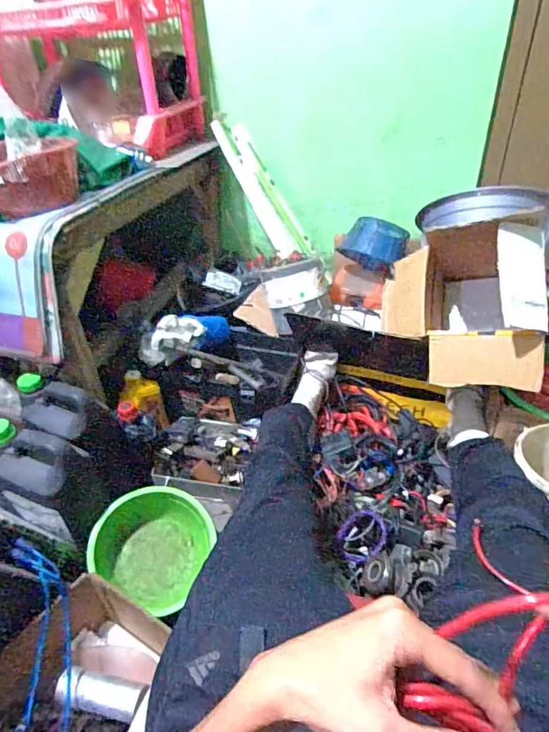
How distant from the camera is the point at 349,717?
24.7 cm

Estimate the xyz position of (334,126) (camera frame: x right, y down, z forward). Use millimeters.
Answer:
(157, -633, 1251)

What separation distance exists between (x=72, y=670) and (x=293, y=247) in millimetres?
1029

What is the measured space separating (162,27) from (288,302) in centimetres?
76.0

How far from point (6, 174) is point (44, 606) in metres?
0.687

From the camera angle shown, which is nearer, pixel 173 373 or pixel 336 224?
pixel 173 373

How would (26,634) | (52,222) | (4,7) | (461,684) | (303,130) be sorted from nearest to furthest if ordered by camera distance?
(461,684) < (26,634) < (52,222) < (4,7) < (303,130)

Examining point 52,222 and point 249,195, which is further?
point 249,195

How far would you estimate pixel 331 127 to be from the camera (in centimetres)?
125.6

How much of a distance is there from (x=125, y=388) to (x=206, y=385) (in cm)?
18.7

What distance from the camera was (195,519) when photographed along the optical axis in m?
0.929

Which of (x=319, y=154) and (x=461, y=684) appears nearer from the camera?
(x=461, y=684)

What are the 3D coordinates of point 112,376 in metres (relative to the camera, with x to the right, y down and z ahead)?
(-0.373, 0.026, 1.049)

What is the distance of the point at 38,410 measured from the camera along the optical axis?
880 mm

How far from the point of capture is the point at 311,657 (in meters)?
0.275

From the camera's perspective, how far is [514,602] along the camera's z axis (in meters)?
0.268

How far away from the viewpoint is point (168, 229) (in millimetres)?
1212

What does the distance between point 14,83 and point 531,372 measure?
1.331 m

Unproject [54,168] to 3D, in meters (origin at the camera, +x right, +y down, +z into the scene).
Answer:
(-0.391, -0.349, 0.818)

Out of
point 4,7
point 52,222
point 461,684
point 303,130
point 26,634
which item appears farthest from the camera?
point 303,130

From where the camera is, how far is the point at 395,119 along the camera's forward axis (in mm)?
1189

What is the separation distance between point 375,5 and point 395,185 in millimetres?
394

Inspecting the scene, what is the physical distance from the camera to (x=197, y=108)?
46.30 inches
